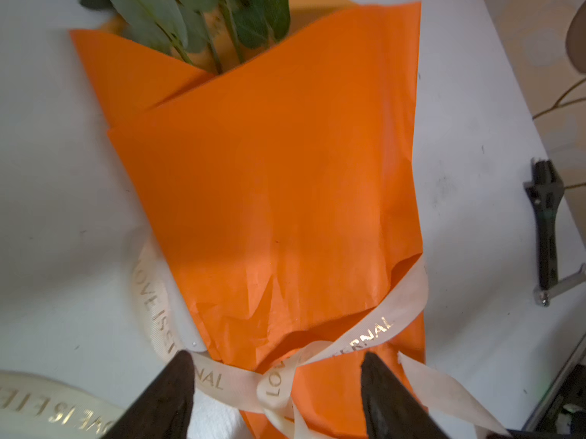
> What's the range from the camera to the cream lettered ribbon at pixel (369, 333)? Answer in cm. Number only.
18.7
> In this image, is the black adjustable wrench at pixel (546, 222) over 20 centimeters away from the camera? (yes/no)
Yes
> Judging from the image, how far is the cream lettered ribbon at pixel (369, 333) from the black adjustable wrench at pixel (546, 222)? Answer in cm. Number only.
40.3
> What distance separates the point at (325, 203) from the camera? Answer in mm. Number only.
194
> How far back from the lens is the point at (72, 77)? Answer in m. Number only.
0.189
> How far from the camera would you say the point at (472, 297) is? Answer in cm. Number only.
33.4
